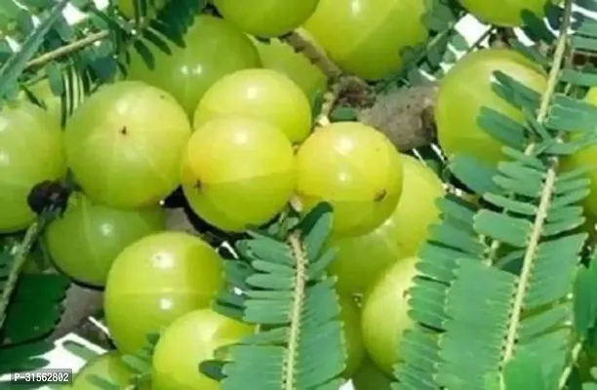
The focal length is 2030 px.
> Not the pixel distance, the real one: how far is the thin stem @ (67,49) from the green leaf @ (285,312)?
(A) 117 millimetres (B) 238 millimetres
(A)
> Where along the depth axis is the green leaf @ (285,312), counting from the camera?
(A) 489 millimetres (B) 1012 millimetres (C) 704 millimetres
(A)
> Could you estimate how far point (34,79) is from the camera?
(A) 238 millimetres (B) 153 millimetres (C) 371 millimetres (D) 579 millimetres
(D)
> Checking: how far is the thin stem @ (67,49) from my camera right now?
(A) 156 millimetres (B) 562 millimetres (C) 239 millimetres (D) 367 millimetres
(B)
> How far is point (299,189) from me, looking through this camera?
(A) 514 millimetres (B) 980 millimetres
(A)
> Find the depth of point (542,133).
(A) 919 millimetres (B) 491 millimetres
(B)
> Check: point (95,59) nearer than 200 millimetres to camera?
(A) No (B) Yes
(A)
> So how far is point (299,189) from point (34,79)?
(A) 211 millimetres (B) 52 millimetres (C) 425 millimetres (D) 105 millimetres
(D)
